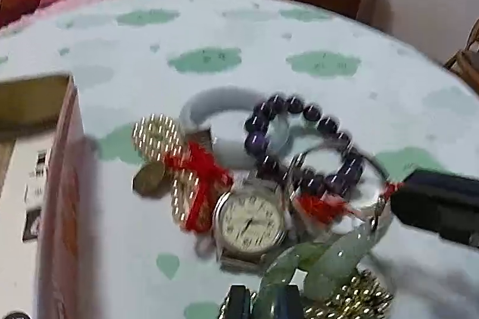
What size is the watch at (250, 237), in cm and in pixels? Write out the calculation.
Physical span ≈ 4.4 cm
Edges: (245, 180), (253, 270)
Apparent span = √((253 - 245)² + (270 - 180)²) = 90 px
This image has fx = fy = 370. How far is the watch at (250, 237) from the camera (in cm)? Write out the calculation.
Depth = focal length · physical span / apparent span = 370 · 4.4 / 90 = 18.1 cm
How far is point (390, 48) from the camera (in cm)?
35.3
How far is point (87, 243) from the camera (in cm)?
17.0
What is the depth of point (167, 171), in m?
0.200
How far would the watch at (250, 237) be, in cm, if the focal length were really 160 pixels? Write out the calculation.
Depth = focal length · physical span / apparent span = 160 · 4.4 / 90 = 7.8 cm
